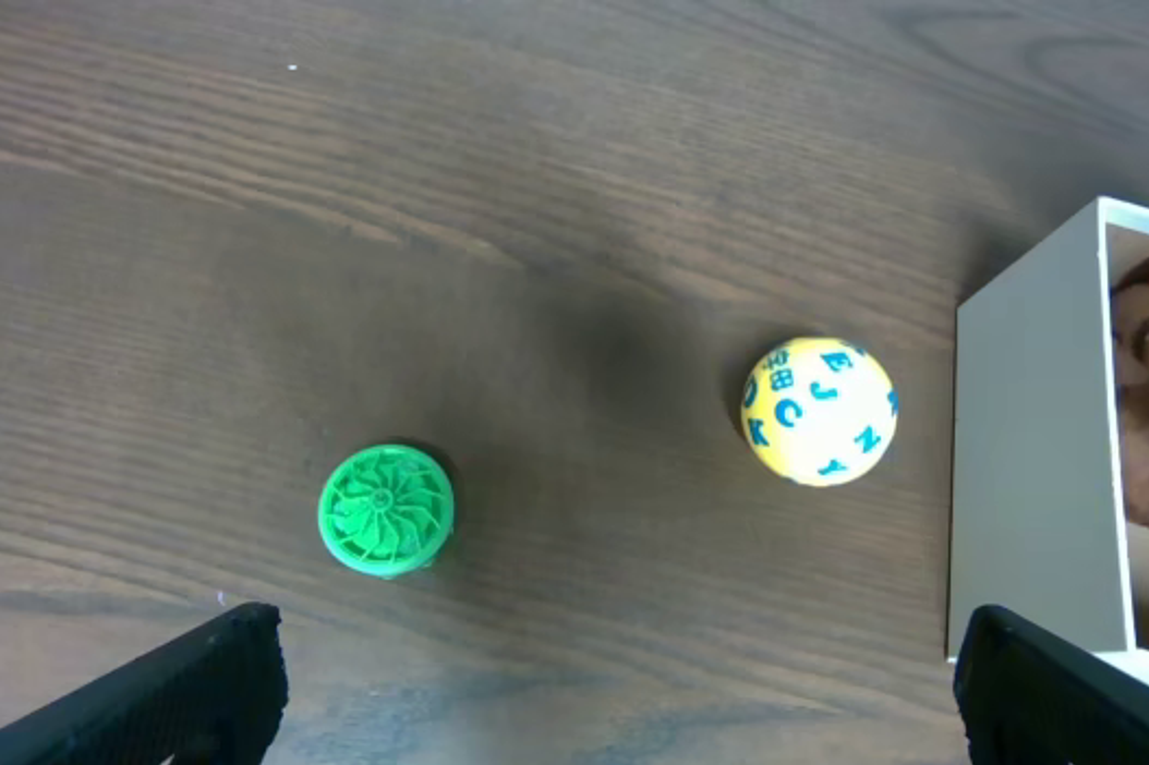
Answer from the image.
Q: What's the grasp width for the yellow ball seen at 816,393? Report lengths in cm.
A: Maybe 6.3 cm.
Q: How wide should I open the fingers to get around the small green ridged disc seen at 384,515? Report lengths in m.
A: Looks like 0.051 m.
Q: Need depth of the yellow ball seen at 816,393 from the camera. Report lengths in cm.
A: 28.4 cm.
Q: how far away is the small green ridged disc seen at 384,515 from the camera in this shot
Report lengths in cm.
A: I'd estimate 27.6 cm.
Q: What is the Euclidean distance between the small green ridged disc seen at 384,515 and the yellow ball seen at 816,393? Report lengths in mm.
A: The distance is about 177 mm.
